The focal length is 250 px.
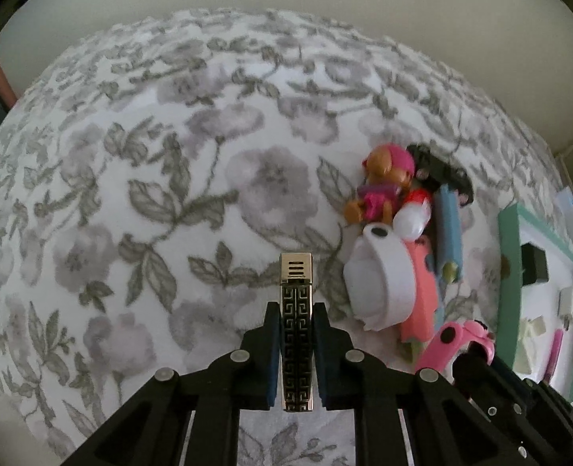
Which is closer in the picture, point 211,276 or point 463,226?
point 211,276

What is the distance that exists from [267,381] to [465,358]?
104mm

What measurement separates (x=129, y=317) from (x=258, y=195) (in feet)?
0.416

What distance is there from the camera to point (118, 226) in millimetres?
155

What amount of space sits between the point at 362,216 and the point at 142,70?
1.051 feet

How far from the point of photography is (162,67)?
0.739 ft

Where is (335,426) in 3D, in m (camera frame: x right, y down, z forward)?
(0.032, 0.128, 0.123)

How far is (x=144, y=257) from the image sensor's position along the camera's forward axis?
15.0 centimetres

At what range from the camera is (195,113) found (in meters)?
0.196

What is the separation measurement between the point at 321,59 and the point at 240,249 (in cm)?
24.2

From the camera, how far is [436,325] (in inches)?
5.21

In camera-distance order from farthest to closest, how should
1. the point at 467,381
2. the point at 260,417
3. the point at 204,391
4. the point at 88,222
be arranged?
the point at 88,222 > the point at 260,417 > the point at 467,381 > the point at 204,391

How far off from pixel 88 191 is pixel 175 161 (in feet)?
0.292

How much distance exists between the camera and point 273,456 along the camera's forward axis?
111 mm

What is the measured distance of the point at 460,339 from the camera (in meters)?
0.081

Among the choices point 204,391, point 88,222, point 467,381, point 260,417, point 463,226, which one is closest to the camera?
point 204,391

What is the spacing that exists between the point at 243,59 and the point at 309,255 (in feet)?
0.821

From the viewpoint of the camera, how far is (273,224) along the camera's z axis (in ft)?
0.546

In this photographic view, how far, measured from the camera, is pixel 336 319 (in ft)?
0.490

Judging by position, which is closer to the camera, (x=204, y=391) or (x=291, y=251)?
(x=204, y=391)

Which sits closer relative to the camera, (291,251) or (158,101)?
(291,251)

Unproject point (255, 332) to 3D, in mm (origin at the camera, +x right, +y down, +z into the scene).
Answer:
(-13, 42, 97)

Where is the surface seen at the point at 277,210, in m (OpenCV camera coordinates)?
(-0.007, -0.016, 0.170)
